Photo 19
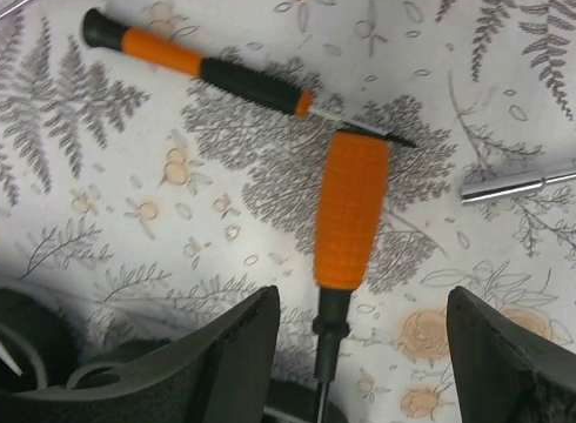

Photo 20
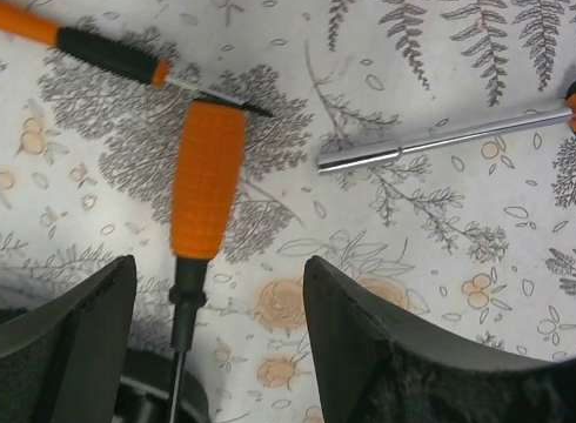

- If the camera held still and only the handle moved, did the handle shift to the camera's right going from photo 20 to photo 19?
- Yes
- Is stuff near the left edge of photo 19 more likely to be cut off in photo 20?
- Yes
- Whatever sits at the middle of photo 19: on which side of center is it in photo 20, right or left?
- Left
